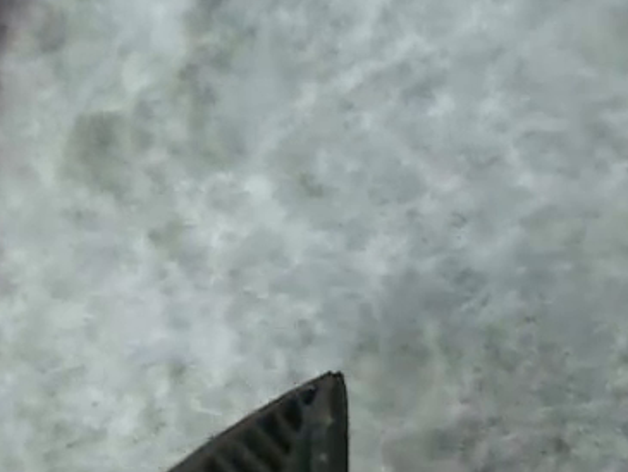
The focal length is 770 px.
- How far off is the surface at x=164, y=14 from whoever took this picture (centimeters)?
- Roughly 13.2 cm.
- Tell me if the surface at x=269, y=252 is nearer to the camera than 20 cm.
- Yep.
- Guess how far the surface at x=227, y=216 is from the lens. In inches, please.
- Roughly 5.3 in.
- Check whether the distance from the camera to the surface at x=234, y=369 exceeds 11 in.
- Nope.
